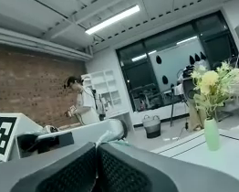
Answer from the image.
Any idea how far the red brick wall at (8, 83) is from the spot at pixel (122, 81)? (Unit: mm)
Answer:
3014mm.
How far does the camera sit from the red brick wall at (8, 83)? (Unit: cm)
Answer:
193.4cm.
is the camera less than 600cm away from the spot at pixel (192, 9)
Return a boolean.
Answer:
True
